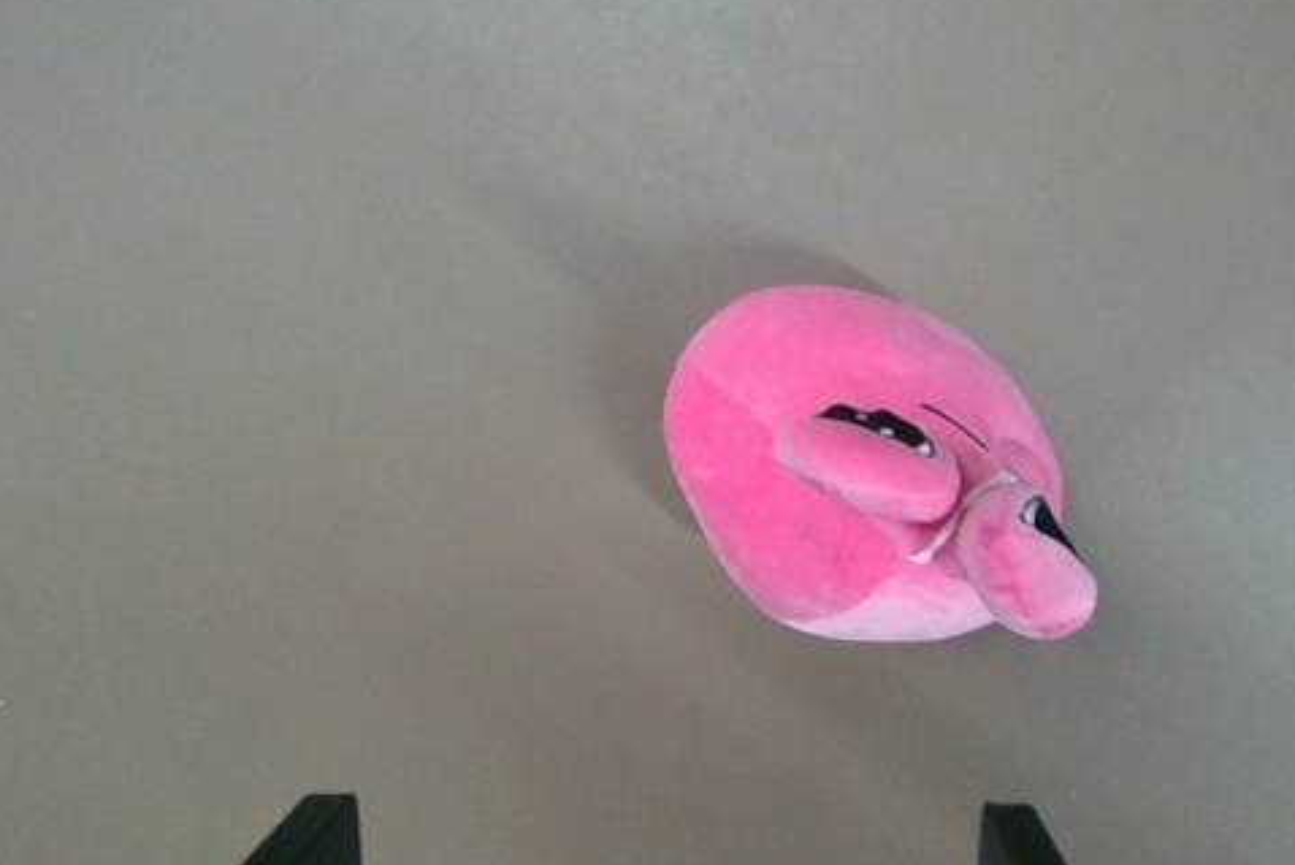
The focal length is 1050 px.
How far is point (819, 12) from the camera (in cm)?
48.7
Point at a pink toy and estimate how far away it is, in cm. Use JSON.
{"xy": [865, 465], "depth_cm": 34.5}
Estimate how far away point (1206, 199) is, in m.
0.499
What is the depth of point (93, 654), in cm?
59.2
